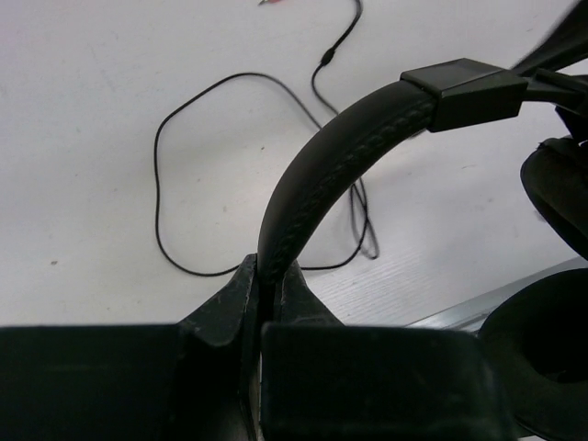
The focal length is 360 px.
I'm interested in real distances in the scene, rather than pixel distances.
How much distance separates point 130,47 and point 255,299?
1.420 feet

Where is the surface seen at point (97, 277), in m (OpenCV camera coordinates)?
(-0.213, 0.061, 0.404)

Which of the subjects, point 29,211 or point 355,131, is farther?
point 29,211

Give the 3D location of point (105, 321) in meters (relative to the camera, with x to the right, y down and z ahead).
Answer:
(-0.204, 0.109, 0.402)

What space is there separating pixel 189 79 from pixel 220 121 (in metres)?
0.06

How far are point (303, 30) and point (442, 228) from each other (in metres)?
0.30

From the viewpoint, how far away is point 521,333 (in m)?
0.16

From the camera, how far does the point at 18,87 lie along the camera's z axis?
1.339ft

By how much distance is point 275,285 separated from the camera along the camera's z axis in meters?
0.11

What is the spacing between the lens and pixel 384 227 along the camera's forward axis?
0.44 m

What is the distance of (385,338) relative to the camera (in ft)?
0.11

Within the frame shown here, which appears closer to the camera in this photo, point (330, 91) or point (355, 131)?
point (355, 131)

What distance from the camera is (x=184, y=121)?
0.42 m

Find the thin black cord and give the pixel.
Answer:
[157,185]

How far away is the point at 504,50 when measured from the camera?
463 mm

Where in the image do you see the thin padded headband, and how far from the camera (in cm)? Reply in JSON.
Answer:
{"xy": [340, 148], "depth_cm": 9.7}

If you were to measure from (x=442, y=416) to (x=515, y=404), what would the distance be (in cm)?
15.7

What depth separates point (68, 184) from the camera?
16.02 inches

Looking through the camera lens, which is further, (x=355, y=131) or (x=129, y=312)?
(x=129, y=312)
